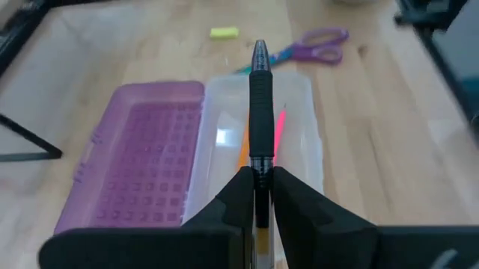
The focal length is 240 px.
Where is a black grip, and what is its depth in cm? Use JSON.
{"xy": [262, 115], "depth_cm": 10.2}
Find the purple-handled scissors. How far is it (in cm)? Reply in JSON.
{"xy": [316, 48], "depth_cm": 37.0}
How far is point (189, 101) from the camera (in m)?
0.346
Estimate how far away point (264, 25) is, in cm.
42.1
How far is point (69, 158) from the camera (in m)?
0.326
